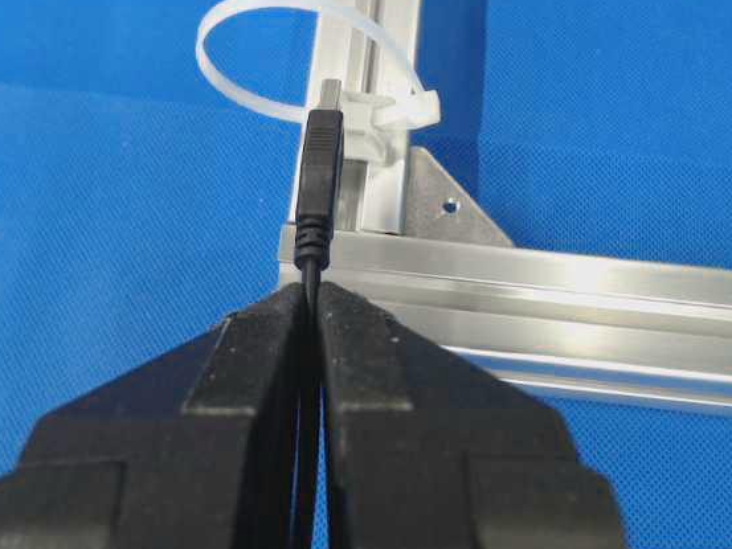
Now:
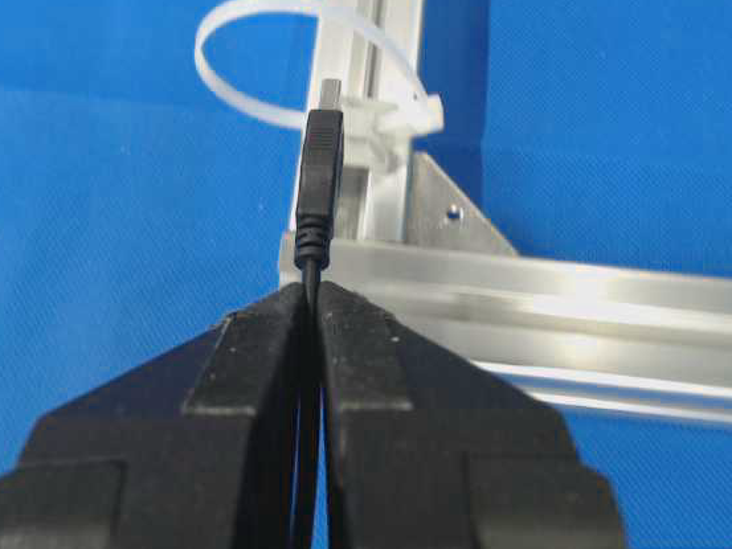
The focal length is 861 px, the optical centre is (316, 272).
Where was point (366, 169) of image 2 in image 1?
[364, 162]
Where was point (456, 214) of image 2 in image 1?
[452, 207]
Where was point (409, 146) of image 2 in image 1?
[407, 139]
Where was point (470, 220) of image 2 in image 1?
[467, 212]
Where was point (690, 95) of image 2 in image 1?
[683, 91]
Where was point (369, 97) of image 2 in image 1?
[368, 92]
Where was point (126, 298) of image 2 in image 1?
[128, 289]
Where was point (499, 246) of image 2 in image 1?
[496, 238]
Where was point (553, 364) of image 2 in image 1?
[552, 352]
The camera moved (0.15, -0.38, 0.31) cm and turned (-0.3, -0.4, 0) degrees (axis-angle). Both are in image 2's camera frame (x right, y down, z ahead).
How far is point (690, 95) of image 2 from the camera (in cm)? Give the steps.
Same point in image 1: (683, 91)
Lens distortion: small
With the camera's turn undone = (683, 91) rotated by (0.3, 0.4, 0) degrees = (691, 86)
Disparity in y = 86 − 95 = -9 px, too small to triangulate
Depth ≈ 26.2 cm
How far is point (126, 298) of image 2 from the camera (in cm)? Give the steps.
Same point in image 1: (128, 289)
Lens distortion: small
With the camera's turn undone = (128, 289) rotated by (0.3, 0.4, 0) degrees = (134, 284)
Disparity in y = 284 − 298 = -14 px
Pixels from centre = 284 − 272 = 12 px
Depth = (focal length × move down − pixels from centre × move ahead) / disparity = (861 × (-0.38) − 12 × 0.31) / (-14) = (-327.18 − 3.72) / (-14) = -330.9 / (-14) = 23.6 cm
